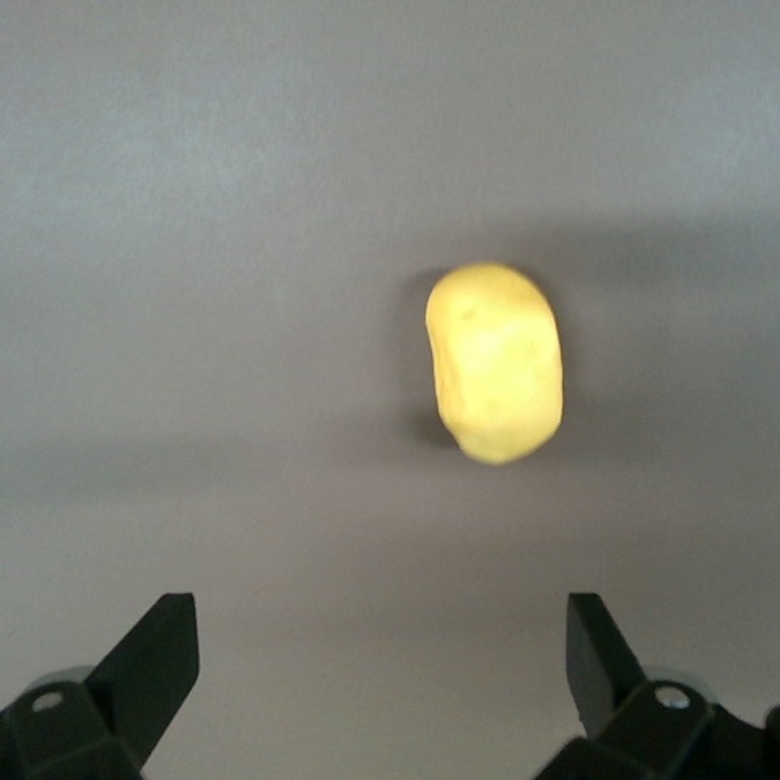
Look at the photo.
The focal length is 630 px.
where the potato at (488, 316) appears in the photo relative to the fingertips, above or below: above
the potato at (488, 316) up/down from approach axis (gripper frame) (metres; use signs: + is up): 0.086
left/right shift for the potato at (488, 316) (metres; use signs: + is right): 0.036
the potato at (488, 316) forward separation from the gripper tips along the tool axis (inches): 3.6
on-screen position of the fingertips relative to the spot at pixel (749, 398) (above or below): below
